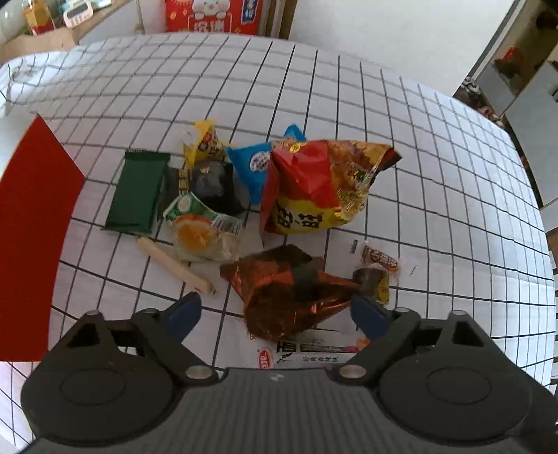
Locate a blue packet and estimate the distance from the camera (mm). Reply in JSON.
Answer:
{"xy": [252, 167], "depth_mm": 214}

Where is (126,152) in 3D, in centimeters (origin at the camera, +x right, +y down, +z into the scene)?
(-15.6, -8.4, 23.0)

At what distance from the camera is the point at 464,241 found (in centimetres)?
25.1

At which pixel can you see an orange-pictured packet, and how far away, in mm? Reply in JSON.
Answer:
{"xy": [202, 234], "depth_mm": 189}

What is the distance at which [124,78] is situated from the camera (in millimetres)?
291

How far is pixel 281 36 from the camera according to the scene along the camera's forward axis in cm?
76.2

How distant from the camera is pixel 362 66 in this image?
35.2 cm

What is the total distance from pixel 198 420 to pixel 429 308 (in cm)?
24.5

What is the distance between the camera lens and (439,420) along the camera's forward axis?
3.7cm

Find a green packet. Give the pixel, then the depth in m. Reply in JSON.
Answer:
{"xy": [138, 192], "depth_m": 0.218}

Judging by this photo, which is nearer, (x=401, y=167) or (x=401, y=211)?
(x=401, y=211)

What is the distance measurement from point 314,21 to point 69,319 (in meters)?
1.103

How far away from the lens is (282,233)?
0.655 ft

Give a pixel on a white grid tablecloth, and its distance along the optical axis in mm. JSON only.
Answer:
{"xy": [435, 182], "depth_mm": 277}

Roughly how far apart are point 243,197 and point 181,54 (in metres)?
0.289

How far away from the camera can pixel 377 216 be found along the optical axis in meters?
0.248

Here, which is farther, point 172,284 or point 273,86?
point 273,86

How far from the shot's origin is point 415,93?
1.137ft

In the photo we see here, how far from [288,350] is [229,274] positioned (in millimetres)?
77

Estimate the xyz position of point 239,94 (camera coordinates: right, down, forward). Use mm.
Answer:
(-46, -172, 290)

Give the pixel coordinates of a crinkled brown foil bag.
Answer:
[289,293]

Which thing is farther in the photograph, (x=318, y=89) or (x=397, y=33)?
(x=397, y=33)

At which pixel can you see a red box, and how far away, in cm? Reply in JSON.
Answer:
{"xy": [212, 15], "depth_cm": 62.0}
